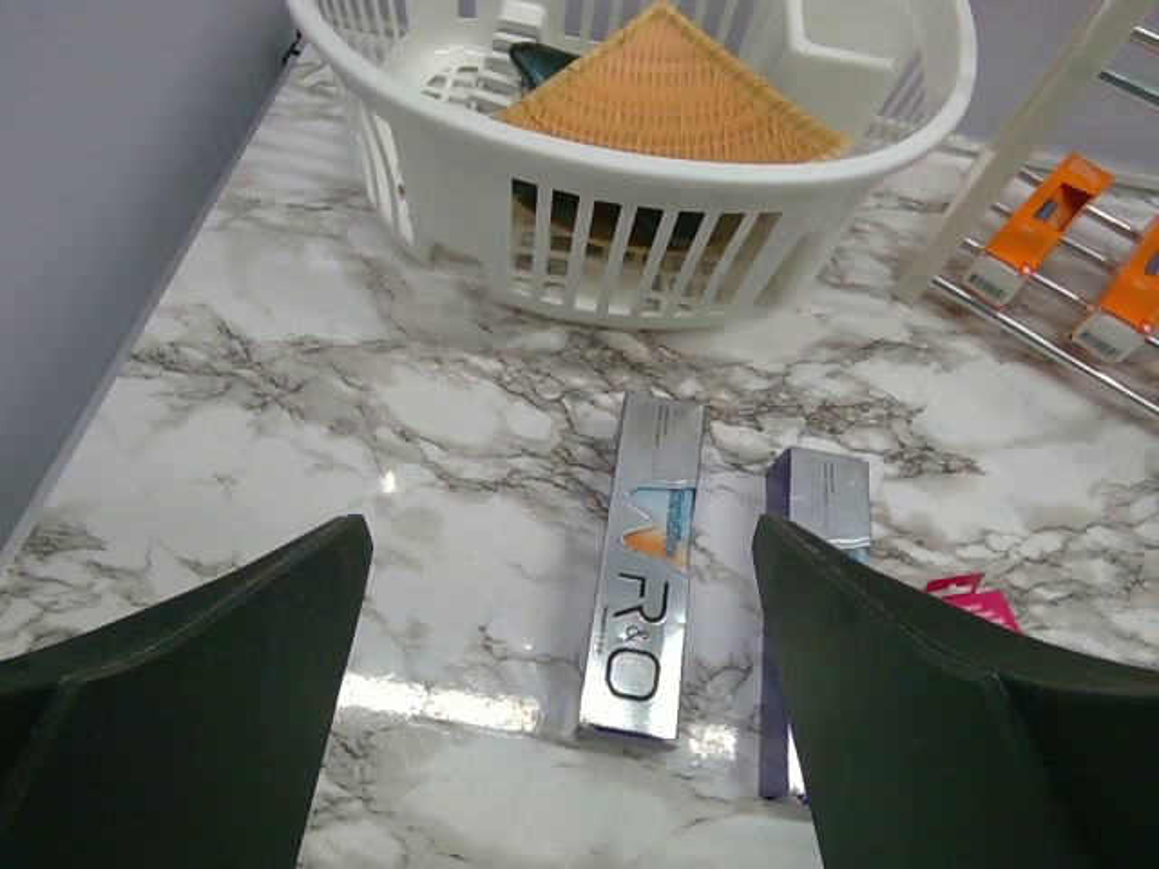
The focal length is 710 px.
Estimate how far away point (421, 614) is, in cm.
37.8
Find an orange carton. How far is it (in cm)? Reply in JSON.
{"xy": [1036, 227], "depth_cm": 49.3}
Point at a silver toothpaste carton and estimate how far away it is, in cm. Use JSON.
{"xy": [629, 701], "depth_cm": 33.1}
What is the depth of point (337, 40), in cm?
34.2
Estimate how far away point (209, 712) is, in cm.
8.8
